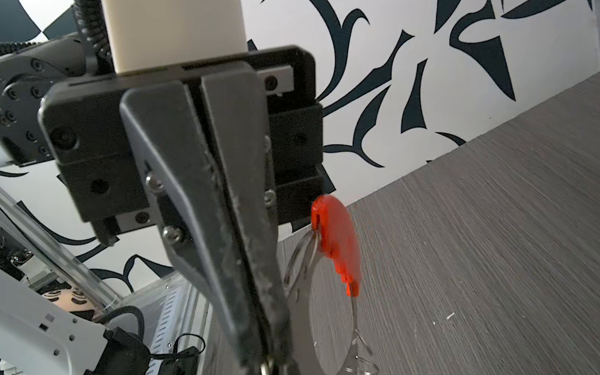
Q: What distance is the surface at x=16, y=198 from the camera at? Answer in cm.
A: 62.2 centimeters
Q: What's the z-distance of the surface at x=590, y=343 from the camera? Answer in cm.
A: 29.8 centimeters
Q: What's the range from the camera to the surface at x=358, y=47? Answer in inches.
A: 21.2 inches
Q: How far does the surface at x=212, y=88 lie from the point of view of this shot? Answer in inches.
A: 4.2 inches
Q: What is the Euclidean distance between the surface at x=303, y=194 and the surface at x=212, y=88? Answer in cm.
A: 6.2 centimeters
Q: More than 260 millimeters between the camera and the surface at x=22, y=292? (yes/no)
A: Yes
